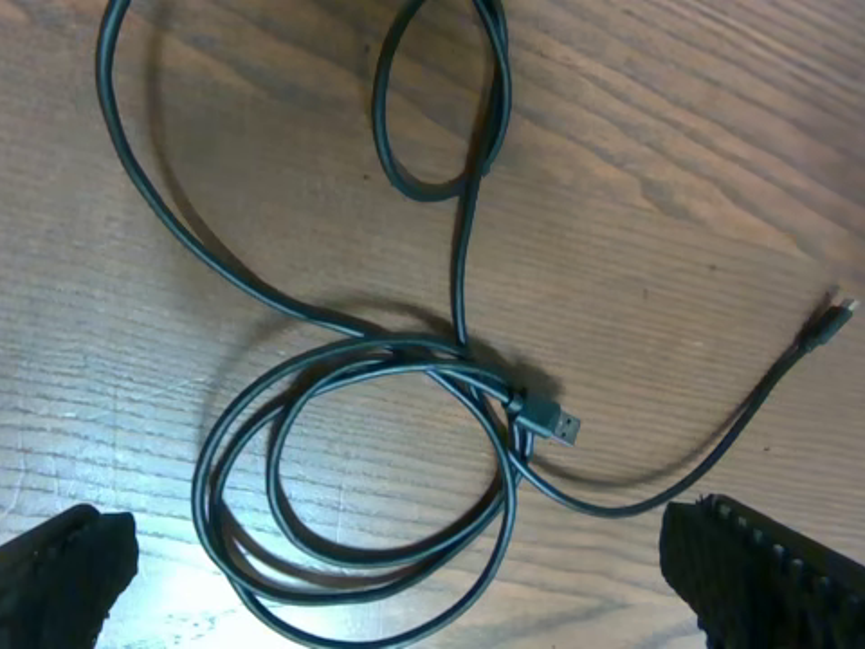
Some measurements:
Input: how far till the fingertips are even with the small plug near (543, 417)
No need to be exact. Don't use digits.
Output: Thirteen centimetres
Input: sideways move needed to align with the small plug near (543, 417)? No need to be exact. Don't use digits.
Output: Right by six centimetres
